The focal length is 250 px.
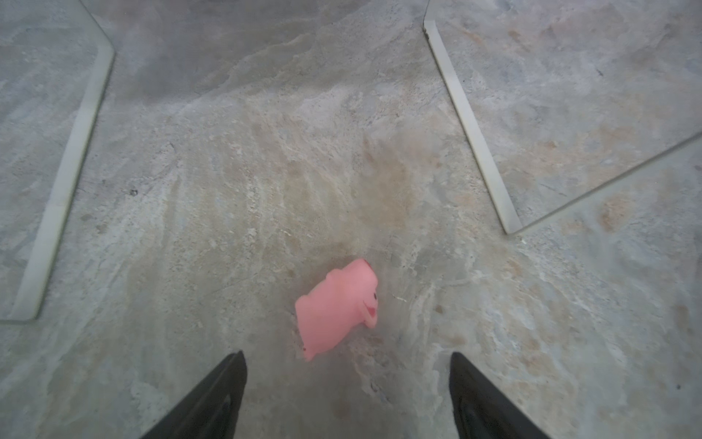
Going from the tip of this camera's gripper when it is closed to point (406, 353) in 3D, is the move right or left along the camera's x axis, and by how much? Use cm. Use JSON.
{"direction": "right", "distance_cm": 3.2}

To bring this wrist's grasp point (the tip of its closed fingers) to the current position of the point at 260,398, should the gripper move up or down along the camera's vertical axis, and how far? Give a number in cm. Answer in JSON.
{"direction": "down", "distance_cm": 3.1}

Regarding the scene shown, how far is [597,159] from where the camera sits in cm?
18.5

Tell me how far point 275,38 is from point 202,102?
0.292ft

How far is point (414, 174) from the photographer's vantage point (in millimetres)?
173

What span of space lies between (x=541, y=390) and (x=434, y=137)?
159mm

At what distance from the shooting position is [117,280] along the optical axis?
0.456 ft

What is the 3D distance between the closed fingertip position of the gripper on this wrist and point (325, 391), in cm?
4.2

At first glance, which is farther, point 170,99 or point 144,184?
point 170,99

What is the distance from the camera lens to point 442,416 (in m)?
0.122

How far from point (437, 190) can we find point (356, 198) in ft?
0.187

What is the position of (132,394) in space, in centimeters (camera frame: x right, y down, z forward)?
(-10.4, 7.8, 12.0)

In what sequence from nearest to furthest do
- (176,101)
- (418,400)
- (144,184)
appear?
1. (418,400)
2. (144,184)
3. (176,101)

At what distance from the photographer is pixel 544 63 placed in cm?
22.3

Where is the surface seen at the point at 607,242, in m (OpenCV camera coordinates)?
(0.172, 0.012, 0.161)

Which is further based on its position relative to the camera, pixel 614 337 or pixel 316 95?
pixel 316 95

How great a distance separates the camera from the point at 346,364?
0.128 m

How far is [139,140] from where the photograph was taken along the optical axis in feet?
0.570

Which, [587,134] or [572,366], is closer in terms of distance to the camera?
[572,366]

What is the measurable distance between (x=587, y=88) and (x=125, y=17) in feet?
1.356

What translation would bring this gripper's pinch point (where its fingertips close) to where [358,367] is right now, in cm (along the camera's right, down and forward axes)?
(0.6, 2.0, 3.3)

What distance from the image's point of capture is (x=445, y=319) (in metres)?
0.139

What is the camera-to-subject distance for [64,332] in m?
0.128

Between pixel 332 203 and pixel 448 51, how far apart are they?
0.584 ft

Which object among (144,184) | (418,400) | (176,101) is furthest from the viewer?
(176,101)

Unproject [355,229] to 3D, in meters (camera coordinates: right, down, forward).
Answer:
(0.006, 0.004, 0.156)

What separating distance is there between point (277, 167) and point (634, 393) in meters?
0.238
